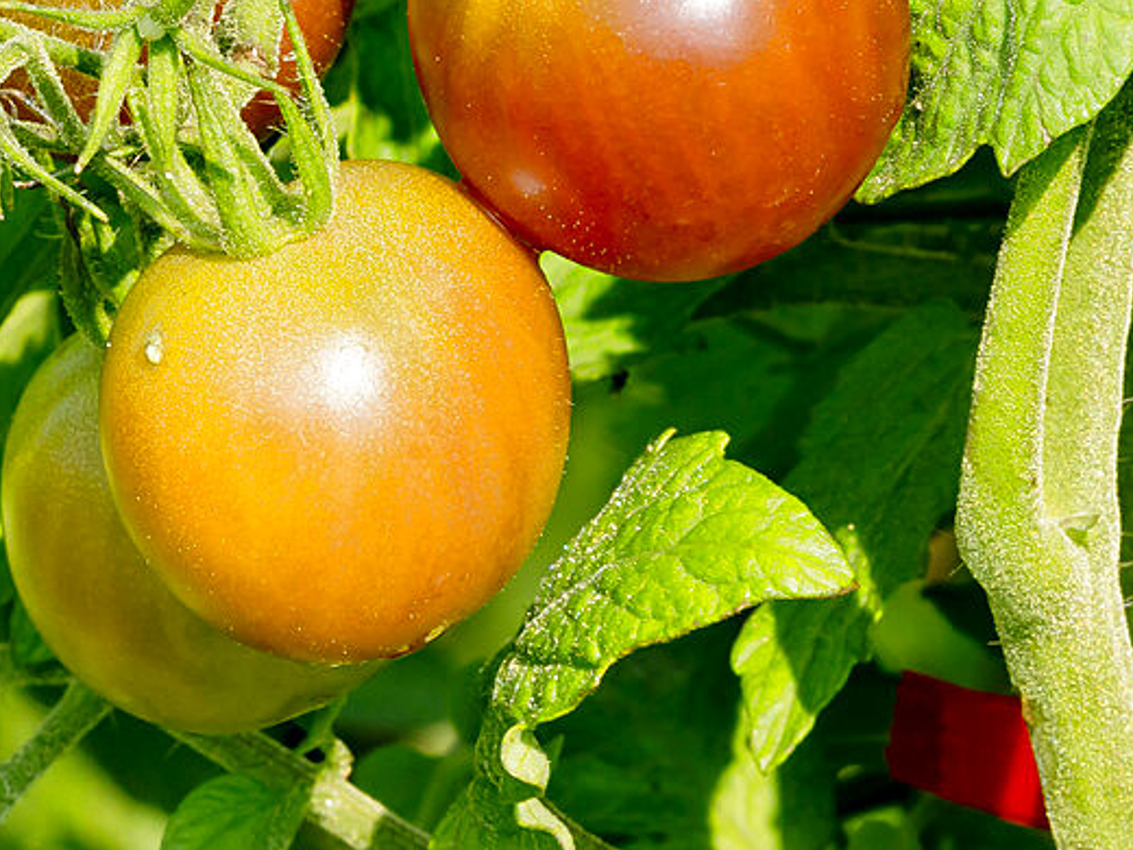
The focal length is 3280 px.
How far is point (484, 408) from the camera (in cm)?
31.7
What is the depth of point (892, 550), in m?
0.37
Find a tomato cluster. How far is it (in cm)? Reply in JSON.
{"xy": [421, 286], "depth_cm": 31.7}
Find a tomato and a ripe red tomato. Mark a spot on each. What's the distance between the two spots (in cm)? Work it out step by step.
Tomato: pixel (665, 46), depth ≈ 31.4 cm
Ripe red tomato: pixel (343, 419), depth ≈ 31.1 cm
Difference across the image ≈ 4.7 cm
Depth difference = 31.4 − 31.1 = 0.3 cm
Distance = √(difference across the image² + depth difference²) = √(4.7² + 0.3²) = 4.7 cm
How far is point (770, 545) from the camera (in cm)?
30.9
